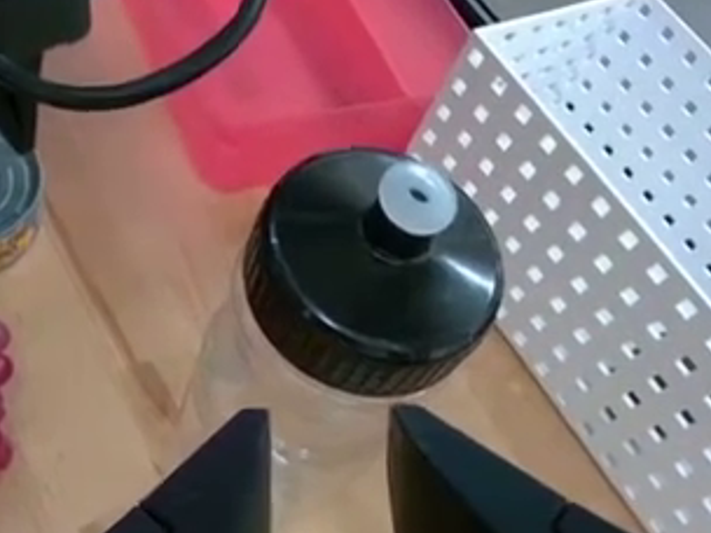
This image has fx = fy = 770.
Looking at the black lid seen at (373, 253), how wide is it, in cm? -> 6 cm or so.
